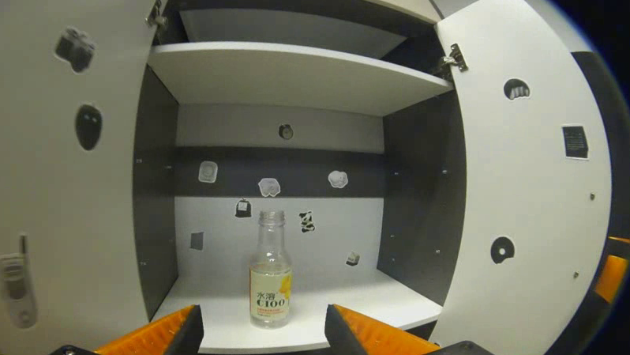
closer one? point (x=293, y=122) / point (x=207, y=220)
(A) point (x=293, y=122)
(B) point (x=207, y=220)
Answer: B
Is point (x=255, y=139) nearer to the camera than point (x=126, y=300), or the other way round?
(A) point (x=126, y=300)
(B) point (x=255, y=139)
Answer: A
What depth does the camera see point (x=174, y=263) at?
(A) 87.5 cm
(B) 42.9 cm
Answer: B
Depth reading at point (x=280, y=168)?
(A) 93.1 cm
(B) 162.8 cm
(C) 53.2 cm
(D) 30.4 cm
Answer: C
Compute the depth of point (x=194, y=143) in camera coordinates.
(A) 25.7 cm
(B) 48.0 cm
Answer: B
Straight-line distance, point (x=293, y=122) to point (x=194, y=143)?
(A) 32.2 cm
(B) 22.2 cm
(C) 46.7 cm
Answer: B
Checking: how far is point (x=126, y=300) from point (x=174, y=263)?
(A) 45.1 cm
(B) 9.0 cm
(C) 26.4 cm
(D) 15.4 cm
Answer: C
